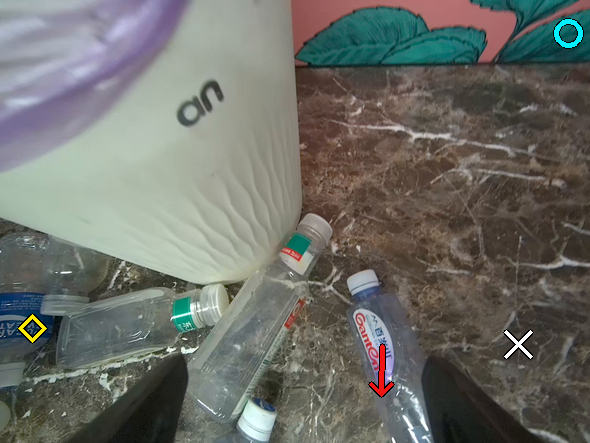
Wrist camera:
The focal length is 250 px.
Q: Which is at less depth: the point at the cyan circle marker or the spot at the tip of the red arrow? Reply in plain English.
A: Of the spot at the tip of the red arrow and the point at the cyan circle marker, the one nearer the lens is the spot at the tip of the red arrow.
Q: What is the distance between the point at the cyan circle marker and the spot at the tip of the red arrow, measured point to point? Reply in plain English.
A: The Euclidean distance from the point at the cyan circle marker to the spot at the tip of the red arrow measures 59.1 centimeters.
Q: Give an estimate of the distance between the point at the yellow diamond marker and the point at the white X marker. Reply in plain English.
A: The estimated distance from the point at the white X marker to the point at the yellow diamond marker is 53.0 centimeters.
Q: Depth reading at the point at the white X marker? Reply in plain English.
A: The point at the white X marker lies at roughly 24.8 centimeters from the camera.
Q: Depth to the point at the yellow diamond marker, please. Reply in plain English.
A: The z-distance from the camera to the point at the yellow diamond marker is 28.4 centimeters.
